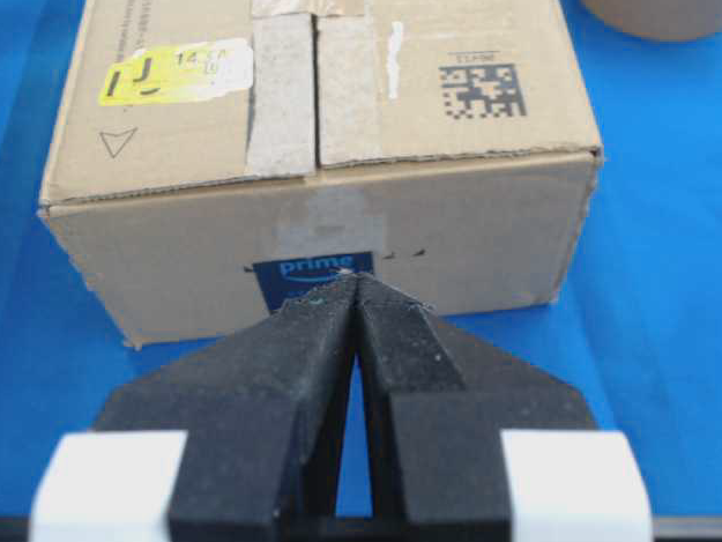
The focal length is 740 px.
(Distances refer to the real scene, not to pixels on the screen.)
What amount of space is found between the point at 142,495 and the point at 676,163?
38.5cm

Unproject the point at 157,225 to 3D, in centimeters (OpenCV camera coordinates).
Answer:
(-7.4, -1.6, 26.7)

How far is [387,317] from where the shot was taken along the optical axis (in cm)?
11.3

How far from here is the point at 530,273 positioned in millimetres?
319

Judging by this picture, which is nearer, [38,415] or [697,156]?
[38,415]

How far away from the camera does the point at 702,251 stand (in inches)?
14.08

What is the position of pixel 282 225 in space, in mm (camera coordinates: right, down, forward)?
(-29, -17, 275)

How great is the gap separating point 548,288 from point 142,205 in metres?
0.18

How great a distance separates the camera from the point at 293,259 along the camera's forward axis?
11.50 inches

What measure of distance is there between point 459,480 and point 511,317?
284 millimetres

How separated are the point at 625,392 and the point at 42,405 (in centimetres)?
25.3

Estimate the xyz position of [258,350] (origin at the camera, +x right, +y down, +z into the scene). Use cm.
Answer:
(-1.3, 1.0, 9.2)

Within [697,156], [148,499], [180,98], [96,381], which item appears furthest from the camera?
[697,156]

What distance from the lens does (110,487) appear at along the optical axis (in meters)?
0.06

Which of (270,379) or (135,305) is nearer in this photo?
(270,379)

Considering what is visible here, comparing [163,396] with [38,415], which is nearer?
[163,396]

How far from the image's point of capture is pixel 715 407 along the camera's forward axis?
0.31 m

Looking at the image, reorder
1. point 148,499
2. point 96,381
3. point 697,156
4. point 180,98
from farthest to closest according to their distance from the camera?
1. point 697,156
2. point 96,381
3. point 180,98
4. point 148,499

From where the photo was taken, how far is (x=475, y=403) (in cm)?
7.2

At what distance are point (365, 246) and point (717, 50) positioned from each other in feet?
0.93

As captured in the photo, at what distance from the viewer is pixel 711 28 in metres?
0.44

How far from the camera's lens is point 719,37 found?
1.455 feet

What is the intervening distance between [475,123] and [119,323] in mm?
172
